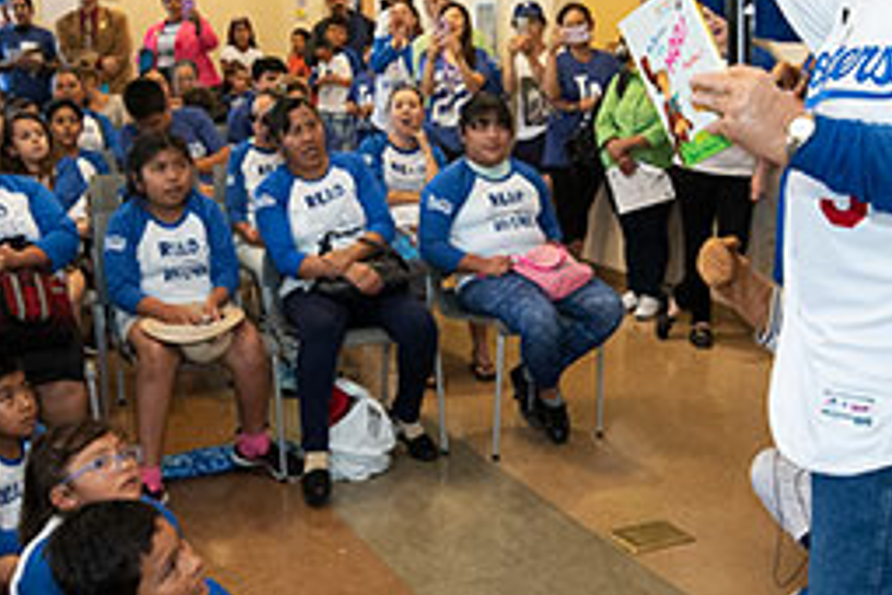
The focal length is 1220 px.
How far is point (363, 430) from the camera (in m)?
3.979
